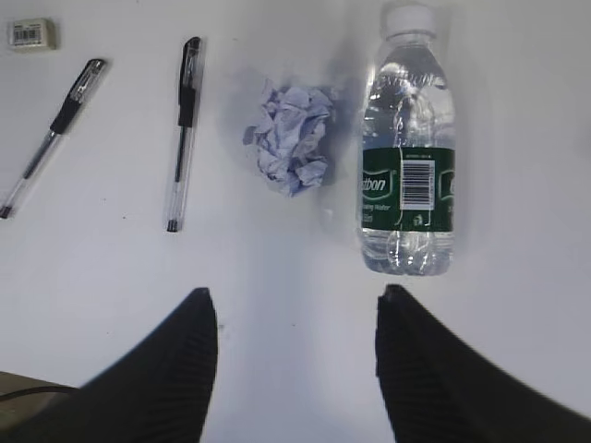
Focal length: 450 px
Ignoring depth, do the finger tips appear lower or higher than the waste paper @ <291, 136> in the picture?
lower
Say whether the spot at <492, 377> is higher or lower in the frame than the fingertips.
lower
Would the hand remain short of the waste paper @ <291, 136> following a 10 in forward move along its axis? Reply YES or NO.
NO
